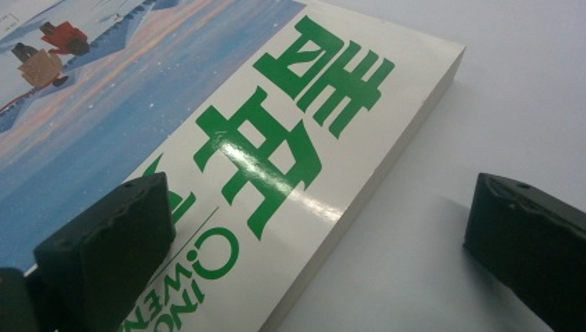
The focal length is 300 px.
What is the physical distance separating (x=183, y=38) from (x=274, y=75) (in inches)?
2.29

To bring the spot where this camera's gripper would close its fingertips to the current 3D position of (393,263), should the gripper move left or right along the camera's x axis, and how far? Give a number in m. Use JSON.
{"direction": "right", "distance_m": 0.023}

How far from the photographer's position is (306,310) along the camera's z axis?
9.3cm

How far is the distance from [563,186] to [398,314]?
0.069m

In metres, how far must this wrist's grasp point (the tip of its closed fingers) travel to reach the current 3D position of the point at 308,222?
0.026

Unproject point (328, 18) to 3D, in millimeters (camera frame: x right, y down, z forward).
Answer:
(16, -66, 134)

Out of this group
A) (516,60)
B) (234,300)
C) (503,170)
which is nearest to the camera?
(234,300)

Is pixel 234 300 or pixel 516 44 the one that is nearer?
pixel 234 300

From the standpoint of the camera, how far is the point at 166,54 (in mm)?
142

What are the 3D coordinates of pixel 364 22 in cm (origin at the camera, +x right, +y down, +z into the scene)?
(3.1, -6.1, 12.8)

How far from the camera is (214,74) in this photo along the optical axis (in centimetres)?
12.9

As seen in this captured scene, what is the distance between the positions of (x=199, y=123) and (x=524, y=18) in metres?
0.151

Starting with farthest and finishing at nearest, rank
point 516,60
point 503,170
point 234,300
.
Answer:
1. point 516,60
2. point 503,170
3. point 234,300

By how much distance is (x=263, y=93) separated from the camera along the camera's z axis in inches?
4.64

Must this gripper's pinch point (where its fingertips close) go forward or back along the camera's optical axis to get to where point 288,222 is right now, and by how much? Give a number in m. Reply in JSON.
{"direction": "back", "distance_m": 0.022}

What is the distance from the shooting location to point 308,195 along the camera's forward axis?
93 mm

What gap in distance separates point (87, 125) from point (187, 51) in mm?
54

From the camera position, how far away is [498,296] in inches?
3.38

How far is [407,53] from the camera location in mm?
115

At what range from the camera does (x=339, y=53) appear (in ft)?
0.398

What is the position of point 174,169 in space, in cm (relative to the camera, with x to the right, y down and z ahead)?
(-4.2, 0.1, 10.8)

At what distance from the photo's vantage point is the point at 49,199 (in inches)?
4.38

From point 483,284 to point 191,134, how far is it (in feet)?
0.357

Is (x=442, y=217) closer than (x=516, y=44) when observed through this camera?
Yes

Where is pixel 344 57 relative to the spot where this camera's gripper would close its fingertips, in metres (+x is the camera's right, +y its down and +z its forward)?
(0.012, -0.050, 0.007)

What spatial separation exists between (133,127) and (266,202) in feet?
0.224
